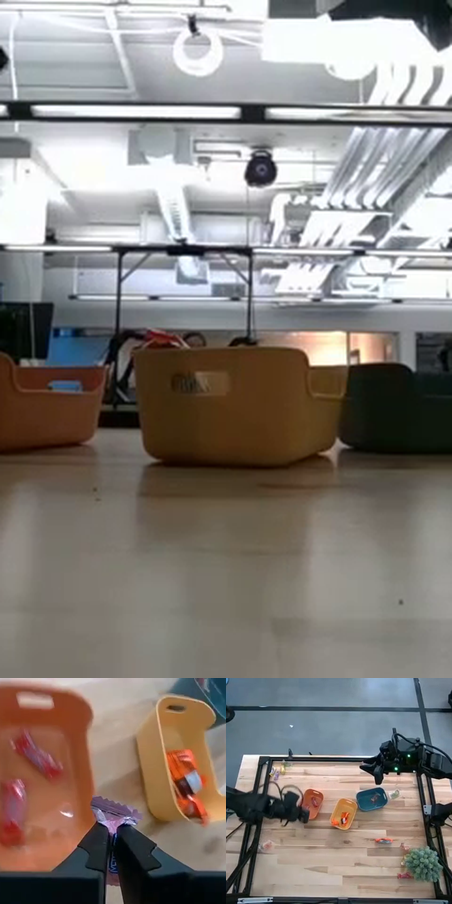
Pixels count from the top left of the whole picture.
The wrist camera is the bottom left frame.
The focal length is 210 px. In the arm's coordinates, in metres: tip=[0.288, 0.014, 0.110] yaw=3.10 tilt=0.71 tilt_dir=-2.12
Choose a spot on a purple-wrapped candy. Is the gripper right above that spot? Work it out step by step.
Purple-wrapped candy: pixel (113, 813)
Where the gripper would land: (59, 840)
Offset right in the picture ≈ -0.002 m
Offset up in the picture ≈ 0.008 m
Picture right, in the arm's axes = (cos(yaw), sin(yaw)) = (cos(3.10), sin(3.10)) = (-0.999, 0.042)
Picture up, in the arm's axes = (-sin(yaw), cos(yaw)) = (-0.042, -0.999)
Move = offset right × picture right + offset up × picture up = -0.002 × (-0.999, 0.042) + 0.008 × (-0.042, -0.999) = (0.002, -0.008) m
Target = tip + move = (0.288, 0.014) + (0.002, -0.008) = (0.290, 0.006) m
Length of the move = √(0.002² + (-0.008)²) = 0.008 m
Lined up (within 0.02 m)? 0.008 < 0.02, so yes
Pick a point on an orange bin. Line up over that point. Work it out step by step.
Orange bin: pixel (32, 773)
Where the gripper would land: (59, 840)
Offset right in the picture ≈ -0.034 m
Offset up in the picture ≈ 0.070 m
Picture right, in the arm's axes = (cos(yaw), sin(yaw)) = (cos(3.10), sin(3.10)) = (-0.999, 0.042)
Picture up, in the arm's axes = (-sin(yaw), cos(yaw)) = (-0.042, -0.999)
Move = offset right × picture right + offset up × picture up = -0.034 × (-0.999, 0.042) + 0.070 × (-0.042, -0.999) = (0.031, -0.071) m
Target = tip + move = (0.288, 0.014) + (0.031, -0.071) = (0.319, -0.057) m
Length of the move = √(0.031² + (-0.071)²) = 0.077 m
Lined up to begin with (within 0.02 m)? 0.077 ≥ 0.02, so no
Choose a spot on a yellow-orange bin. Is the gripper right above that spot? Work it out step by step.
Yellow-orange bin: pixel (182, 760)
Where the gripper would land: (59, 840)
Offset right in the picture ≈ 0.150 m
Offset up in the picture ≈ 0.100 m
Picture right, in the arm's axes = (cos(yaw), sin(yaw)) = (cos(3.10), sin(3.10)) = (-0.999, 0.042)
Picture up, in the arm's axes = (-sin(yaw), cos(yaw)) = (-0.042, -0.999)
Move = offset right × picture right + offset up × picture up = 0.150 × (-0.999, 0.042) + 0.100 × (-0.042, -0.999) = (-0.154, -0.094) m
Target = tip + move = (0.288, 0.014) + (-0.154, -0.094) = (0.134, -0.080) m
Length of the move = √((-0.154)² + (-0.094)²) = 0.180 m
Lined up (within 0.02 m)? 0.180 ≥ 0.02, so no
